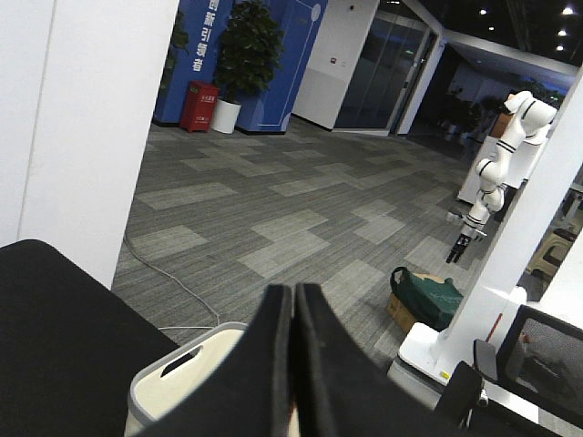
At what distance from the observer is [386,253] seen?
11.787ft

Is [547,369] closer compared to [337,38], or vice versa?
[547,369]

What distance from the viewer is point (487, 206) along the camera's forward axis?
1.73 m

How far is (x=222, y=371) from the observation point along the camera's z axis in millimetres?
77

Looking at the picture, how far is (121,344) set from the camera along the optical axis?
36.28 inches

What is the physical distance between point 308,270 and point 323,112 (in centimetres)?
460.9

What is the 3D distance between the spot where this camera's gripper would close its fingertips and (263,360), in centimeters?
4.1

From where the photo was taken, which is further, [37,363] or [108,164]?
[108,164]

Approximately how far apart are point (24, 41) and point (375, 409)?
3.666 ft

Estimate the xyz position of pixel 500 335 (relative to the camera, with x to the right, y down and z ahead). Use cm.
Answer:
(81.5, 53.0, 175.4)

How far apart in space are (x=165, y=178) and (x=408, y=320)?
2205mm

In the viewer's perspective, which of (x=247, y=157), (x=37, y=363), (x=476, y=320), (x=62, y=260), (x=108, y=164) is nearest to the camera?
(x=37, y=363)

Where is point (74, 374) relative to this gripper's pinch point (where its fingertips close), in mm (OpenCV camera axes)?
(-389, 287, 699)

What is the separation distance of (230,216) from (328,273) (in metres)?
0.89

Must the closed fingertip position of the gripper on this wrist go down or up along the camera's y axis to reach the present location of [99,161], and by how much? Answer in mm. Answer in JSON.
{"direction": "up", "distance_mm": 137}

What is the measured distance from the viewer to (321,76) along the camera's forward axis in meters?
7.11

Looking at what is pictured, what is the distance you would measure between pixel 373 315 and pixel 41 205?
2.05 metres

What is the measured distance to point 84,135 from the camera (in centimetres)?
120.3

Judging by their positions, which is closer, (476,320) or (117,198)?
(117,198)

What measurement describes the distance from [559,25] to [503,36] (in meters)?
0.71

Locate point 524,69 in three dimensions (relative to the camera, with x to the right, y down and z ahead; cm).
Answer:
(336.9, -185.3, 652.2)

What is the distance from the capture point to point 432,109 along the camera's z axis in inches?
287.48

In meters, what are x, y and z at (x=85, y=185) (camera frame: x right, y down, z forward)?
(-0.580, -0.038, 1.283)

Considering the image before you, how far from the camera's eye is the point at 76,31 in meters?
1.06

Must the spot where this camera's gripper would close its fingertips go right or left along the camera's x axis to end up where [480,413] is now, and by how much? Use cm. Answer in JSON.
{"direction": "right", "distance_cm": 54.5}

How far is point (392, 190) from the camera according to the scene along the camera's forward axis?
205.07 inches

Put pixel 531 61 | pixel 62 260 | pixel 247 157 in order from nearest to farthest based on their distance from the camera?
pixel 62 260, pixel 247 157, pixel 531 61
